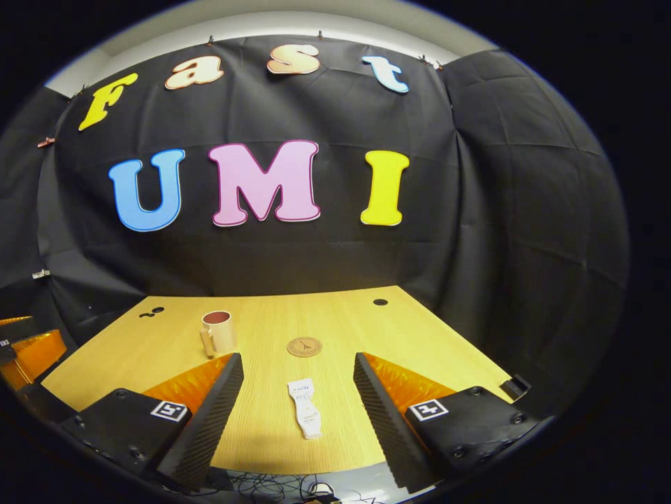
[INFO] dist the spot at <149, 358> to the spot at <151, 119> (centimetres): 90.7
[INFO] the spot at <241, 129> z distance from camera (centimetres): 58.4
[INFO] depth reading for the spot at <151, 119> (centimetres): 46.0
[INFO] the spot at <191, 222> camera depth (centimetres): 64.3
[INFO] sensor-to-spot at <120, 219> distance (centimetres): 53.5
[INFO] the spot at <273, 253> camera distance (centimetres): 76.8
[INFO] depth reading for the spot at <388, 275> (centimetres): 92.5
